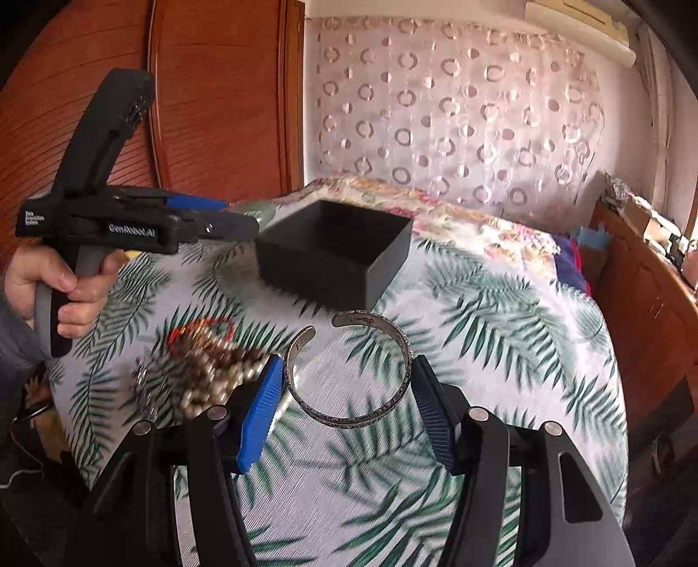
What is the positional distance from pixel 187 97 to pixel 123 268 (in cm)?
78.3

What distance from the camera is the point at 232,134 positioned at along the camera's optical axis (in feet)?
3.051

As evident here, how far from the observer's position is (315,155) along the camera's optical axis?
2.175 meters

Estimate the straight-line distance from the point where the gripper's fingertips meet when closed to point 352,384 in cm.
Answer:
7.2

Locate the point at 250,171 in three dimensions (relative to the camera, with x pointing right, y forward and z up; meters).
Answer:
(-0.458, 1.115, 0.580)

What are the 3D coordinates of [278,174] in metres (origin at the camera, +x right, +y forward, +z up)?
(-0.370, 1.297, 0.638)

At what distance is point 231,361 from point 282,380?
10.6 centimetres

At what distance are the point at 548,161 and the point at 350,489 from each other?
2.152 m

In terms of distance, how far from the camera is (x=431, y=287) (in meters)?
0.287

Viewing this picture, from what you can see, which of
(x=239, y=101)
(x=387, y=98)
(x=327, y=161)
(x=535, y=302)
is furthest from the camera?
(x=327, y=161)

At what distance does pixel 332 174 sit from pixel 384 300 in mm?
2231

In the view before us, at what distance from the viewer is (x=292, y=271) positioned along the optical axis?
25.3cm

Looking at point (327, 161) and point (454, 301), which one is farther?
point (327, 161)

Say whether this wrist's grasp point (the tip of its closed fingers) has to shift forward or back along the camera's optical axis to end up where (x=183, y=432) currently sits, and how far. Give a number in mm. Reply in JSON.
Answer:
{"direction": "back", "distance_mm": 62}

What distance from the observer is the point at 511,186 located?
160.4 cm

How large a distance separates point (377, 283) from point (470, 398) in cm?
12.9

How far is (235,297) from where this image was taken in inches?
10.67

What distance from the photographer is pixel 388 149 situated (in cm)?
188.9

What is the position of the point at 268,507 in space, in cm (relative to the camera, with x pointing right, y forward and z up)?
(-4.8, 12.0, -12.9)

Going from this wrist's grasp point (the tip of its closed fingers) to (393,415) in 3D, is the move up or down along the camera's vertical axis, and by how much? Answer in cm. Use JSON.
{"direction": "down", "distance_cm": 4.8}

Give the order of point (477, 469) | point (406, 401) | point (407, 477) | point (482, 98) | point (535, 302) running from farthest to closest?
point (482, 98)
point (535, 302)
point (406, 401)
point (407, 477)
point (477, 469)

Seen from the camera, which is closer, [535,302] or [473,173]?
[535,302]

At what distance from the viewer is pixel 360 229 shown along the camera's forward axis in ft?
1.076

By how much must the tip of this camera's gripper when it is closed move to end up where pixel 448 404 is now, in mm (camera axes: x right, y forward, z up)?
(32, -49, 0)

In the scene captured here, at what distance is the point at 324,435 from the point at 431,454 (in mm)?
72

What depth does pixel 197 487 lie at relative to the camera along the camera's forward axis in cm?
4.4

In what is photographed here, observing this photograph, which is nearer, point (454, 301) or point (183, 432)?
point (183, 432)
